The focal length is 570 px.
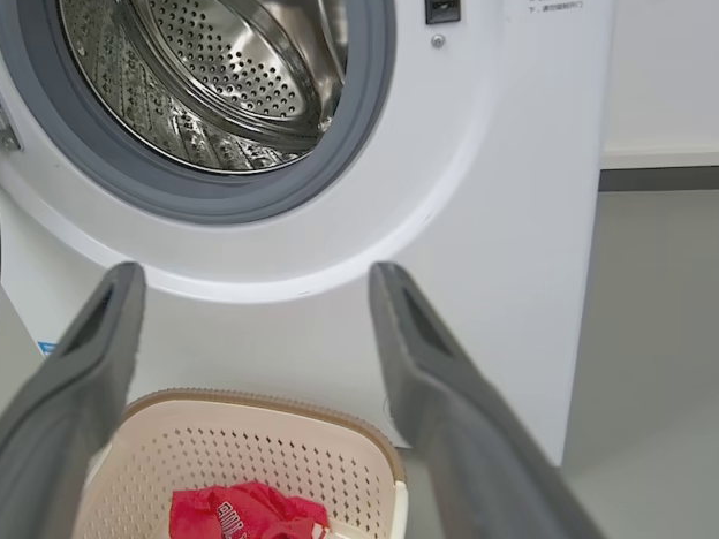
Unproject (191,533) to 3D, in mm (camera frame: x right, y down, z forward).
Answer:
(-162, 257, 538)

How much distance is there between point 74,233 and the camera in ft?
1.810

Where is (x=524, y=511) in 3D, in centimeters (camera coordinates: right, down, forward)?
(1.9, 2.8, 7.1)

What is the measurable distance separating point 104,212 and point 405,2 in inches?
13.59

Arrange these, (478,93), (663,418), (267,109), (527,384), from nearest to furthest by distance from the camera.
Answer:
(478,93), (527,384), (663,418), (267,109)

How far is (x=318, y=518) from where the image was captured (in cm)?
59.7

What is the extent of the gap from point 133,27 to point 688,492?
862mm

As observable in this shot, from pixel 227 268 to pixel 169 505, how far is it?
277 millimetres

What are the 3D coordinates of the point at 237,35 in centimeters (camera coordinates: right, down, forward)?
(-17.0, -33.0, 77.5)

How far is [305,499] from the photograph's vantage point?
1.999 ft

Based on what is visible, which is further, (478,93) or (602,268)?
(602,268)

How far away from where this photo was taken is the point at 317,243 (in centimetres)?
51.1

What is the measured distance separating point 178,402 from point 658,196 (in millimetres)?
856

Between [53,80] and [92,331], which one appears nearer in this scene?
[92,331]

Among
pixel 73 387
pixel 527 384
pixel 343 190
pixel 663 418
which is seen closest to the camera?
pixel 73 387

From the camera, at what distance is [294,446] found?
0.580 metres

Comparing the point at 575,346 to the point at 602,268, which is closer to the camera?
the point at 575,346

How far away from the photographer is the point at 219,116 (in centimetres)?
80.1

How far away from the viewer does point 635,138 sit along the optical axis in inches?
39.24

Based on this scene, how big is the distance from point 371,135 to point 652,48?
0.664 meters

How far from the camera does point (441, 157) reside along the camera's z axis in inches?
17.51

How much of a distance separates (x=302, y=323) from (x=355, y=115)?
21.1 cm

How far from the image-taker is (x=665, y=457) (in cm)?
65.8
